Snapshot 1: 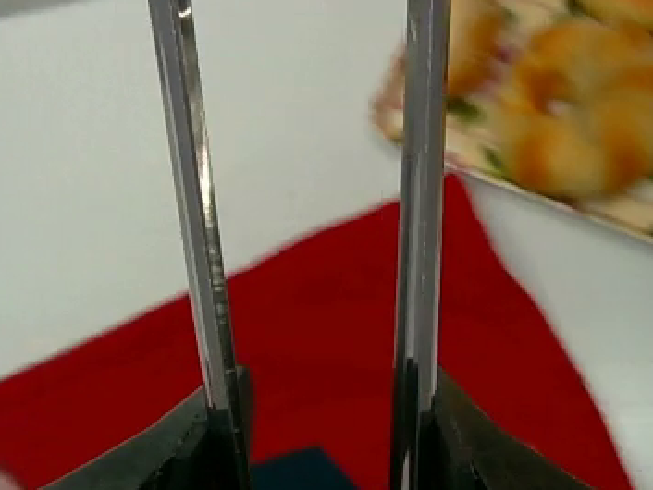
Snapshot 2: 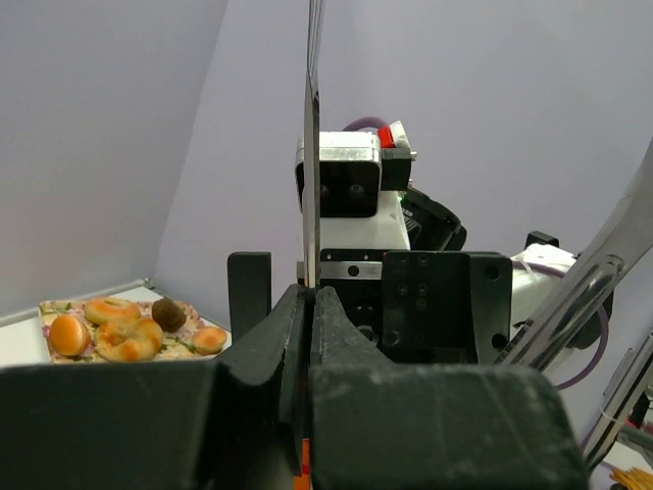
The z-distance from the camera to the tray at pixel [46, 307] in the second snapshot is 73.4cm.
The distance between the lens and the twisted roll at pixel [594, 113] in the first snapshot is 39.4cm.
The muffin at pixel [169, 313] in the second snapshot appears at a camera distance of 79.9cm.
